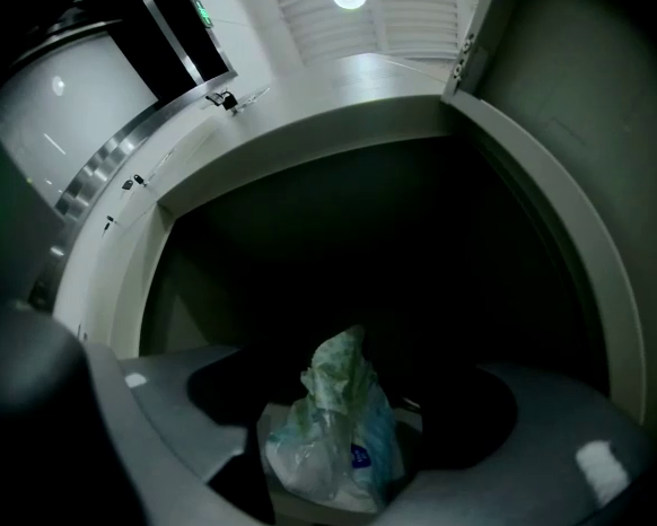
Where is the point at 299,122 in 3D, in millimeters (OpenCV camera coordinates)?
(-17, -77, 78)

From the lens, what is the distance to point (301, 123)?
0.078 meters

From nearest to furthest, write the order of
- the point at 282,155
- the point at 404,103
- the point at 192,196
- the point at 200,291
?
the point at 404,103 < the point at 282,155 < the point at 192,196 < the point at 200,291

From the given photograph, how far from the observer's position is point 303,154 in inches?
3.56

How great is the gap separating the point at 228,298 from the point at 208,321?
1.54 inches

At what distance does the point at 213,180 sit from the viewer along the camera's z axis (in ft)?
0.338

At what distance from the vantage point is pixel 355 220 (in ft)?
0.475

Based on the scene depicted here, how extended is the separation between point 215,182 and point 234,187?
0.052 ft

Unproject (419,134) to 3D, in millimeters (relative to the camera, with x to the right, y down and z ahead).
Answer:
(51, -73, 75)

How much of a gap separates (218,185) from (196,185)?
21 millimetres

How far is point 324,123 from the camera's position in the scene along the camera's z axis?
7.7 centimetres

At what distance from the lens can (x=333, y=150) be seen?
0.088 m

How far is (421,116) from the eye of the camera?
0.219 ft

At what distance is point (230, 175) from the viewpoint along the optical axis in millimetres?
101

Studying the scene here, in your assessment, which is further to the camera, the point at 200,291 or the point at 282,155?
the point at 200,291

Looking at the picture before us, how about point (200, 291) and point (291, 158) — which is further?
point (200, 291)

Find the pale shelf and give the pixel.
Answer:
[317,513]

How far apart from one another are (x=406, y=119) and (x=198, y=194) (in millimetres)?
151
